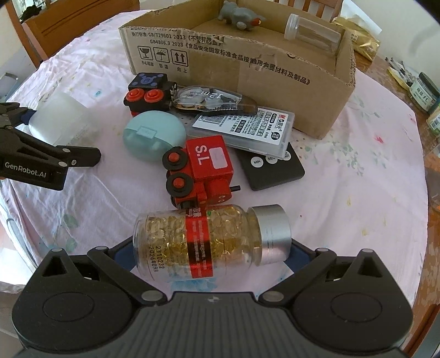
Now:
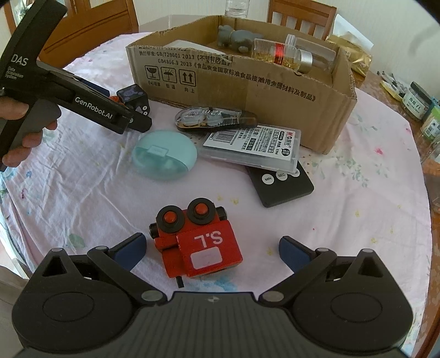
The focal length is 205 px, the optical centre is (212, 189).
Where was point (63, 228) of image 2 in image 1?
[58, 209]
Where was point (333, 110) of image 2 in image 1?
[328, 94]
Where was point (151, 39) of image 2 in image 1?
[145, 19]
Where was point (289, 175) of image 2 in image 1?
[278, 159]
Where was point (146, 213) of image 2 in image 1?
[136, 193]
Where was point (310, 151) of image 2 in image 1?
[304, 135]
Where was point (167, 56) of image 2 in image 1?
[159, 37]
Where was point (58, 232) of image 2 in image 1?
[54, 213]
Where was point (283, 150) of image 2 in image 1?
[273, 133]
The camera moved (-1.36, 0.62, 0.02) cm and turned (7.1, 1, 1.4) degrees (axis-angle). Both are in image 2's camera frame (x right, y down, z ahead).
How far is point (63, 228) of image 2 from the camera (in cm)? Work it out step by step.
Match in image 1: (58, 209)
Lens distortion: too large to triangulate
Depth by eye: about 14.9 cm
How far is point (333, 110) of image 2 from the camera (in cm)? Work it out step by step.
Match in image 1: (328, 94)
Lens distortion: too large to triangulate
Depth by eye: about 14.6 cm
